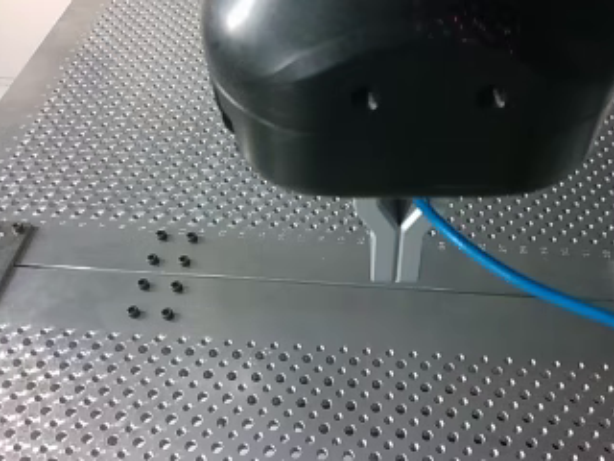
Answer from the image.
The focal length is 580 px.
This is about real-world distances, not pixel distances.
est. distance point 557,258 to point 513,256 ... 4.3 cm.
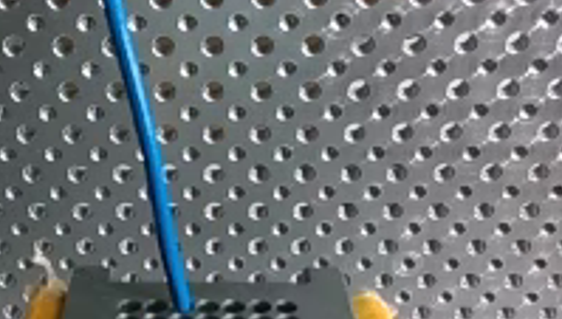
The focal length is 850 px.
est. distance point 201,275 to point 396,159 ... 10.3 cm.
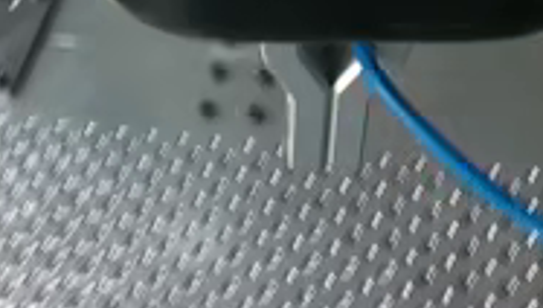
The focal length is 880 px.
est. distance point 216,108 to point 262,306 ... 13.4 cm.
